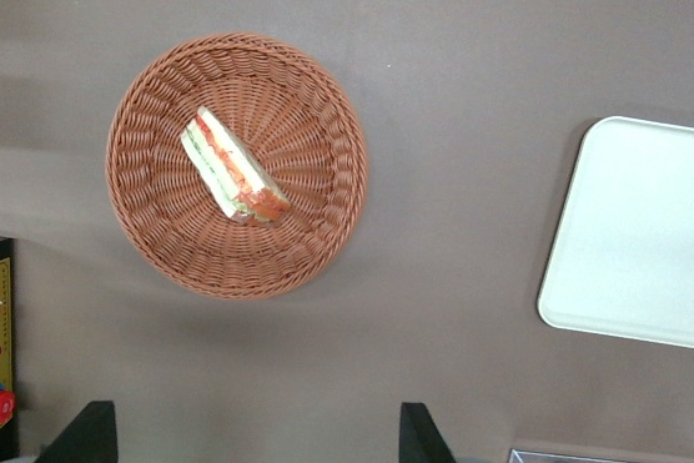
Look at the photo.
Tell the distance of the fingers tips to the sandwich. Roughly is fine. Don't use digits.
Thirty-six centimetres
